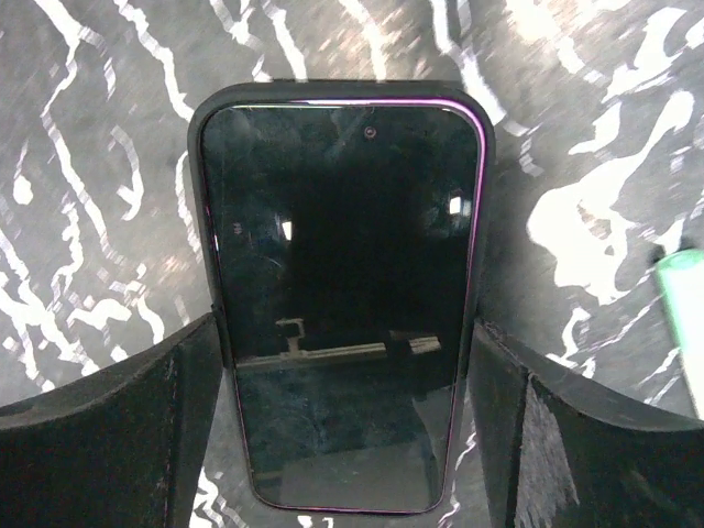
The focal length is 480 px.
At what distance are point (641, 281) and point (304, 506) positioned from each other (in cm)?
13.6

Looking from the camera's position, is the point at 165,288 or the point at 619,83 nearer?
the point at 619,83

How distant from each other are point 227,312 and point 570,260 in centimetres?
10.1

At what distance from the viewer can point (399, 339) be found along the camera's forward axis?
0.451 feet

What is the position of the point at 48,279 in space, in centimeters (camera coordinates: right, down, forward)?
(-10.7, 0.6, 17.1)

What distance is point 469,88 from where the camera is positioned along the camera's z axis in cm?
12.1

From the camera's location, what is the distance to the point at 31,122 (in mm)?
146

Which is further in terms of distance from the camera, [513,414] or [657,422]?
[513,414]

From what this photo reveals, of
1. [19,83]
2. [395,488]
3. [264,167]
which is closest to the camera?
[264,167]

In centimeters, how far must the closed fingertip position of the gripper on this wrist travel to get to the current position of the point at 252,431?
4.8

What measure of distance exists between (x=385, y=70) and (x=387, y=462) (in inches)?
4.79

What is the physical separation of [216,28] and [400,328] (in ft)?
0.310

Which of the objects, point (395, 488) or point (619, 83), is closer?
point (619, 83)

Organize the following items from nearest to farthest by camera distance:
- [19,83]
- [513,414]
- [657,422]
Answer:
[657,422], [513,414], [19,83]

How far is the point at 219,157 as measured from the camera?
0.400 feet

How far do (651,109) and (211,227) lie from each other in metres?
0.117

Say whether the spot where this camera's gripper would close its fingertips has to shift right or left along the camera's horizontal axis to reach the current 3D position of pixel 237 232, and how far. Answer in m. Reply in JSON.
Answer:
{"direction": "left", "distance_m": 0.029}

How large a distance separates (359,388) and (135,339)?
87 mm

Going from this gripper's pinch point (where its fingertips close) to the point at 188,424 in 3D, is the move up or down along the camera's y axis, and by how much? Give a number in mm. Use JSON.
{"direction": "down", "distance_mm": 18}

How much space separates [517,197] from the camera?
13.1 cm

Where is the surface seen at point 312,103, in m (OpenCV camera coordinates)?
(-0.009, -0.038, 0.114)

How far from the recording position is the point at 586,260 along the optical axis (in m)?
0.135

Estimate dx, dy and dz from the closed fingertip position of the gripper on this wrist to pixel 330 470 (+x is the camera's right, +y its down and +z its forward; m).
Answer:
(-0.006, 0.051, 0.012)

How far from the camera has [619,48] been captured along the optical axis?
11.2 cm

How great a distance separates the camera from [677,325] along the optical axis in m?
0.134

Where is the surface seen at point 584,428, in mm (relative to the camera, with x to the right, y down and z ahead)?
(33, 23, 66)

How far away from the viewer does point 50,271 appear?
0.169 metres
